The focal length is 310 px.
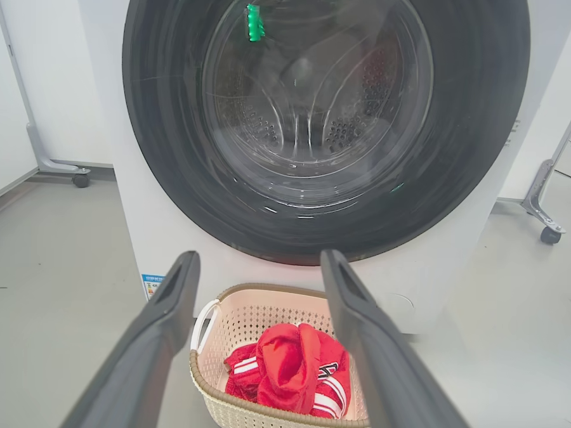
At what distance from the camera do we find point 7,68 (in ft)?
2.468

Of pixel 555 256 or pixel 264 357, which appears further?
pixel 555 256

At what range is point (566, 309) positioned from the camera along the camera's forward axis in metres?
0.707

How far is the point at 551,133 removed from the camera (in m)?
0.923

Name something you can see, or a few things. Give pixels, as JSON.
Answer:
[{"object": "machine", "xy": [165, 228]}, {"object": "basket", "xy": [261, 300]}]

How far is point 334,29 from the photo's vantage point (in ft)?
1.250

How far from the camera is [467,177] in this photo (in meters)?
0.389

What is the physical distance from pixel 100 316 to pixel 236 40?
0.532 meters

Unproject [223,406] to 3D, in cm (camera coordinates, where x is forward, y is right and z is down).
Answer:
(33.8, -7.1, 22.1)

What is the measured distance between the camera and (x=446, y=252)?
1.535 feet

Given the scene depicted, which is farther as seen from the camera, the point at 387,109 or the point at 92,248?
the point at 92,248

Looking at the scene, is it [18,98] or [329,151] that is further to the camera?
[18,98]

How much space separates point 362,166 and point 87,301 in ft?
1.873

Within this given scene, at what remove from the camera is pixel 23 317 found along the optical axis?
0.511 m

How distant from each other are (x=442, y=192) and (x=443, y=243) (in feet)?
0.293

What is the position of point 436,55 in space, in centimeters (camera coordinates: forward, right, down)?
(36.6, 17.0, -17.9)

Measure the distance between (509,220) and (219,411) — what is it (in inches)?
41.05

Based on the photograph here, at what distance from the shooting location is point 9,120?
2.533ft
